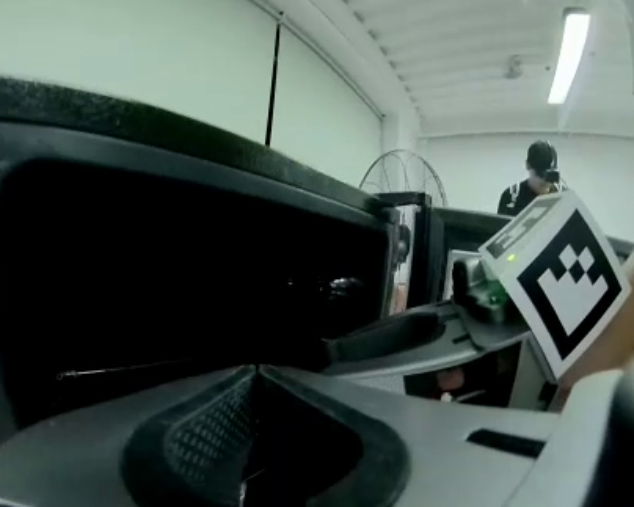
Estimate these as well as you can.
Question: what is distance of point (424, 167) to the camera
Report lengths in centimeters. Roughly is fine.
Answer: Approx. 313 cm.

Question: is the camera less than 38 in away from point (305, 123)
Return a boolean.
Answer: False

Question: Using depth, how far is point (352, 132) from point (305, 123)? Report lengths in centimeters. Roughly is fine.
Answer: Approx. 67 cm.

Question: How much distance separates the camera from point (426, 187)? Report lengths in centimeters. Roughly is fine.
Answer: Approx. 312 cm.

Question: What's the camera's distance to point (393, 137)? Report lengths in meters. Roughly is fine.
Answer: Approx. 2.48 m.

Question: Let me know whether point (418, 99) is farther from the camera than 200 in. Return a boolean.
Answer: False

